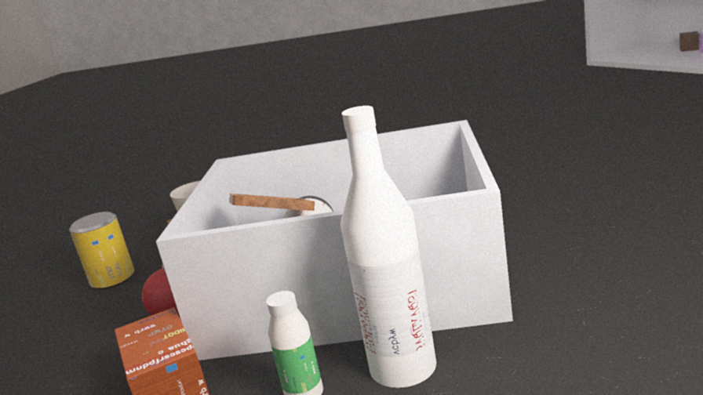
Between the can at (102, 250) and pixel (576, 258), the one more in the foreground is pixel (576, 258).
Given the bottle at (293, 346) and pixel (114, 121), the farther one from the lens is pixel (114, 121).
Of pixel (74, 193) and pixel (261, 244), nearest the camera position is pixel (261, 244).
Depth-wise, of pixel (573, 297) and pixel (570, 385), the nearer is pixel (570, 385).
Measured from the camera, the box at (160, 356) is seventy-two centimetres away.
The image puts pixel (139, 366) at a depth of seventy-one centimetres.
